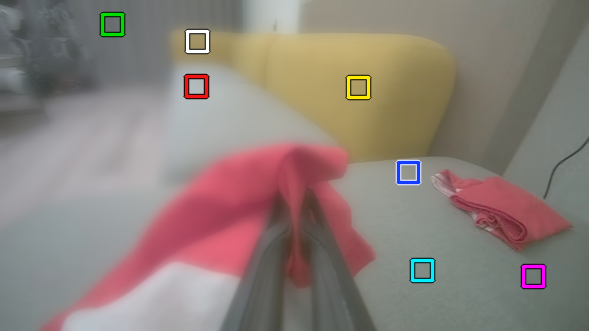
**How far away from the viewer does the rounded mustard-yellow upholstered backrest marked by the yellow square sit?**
73.2 centimeters

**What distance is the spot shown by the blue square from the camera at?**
53.0 centimeters

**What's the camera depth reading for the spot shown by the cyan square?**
28.8 centimeters

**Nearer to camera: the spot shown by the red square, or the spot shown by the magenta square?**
the spot shown by the magenta square

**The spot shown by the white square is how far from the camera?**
241.0 centimeters

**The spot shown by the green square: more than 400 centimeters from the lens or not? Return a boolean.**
false

